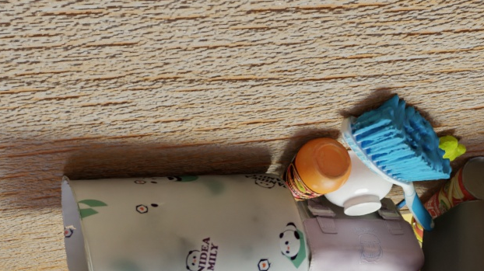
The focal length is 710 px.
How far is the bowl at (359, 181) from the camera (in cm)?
95.0
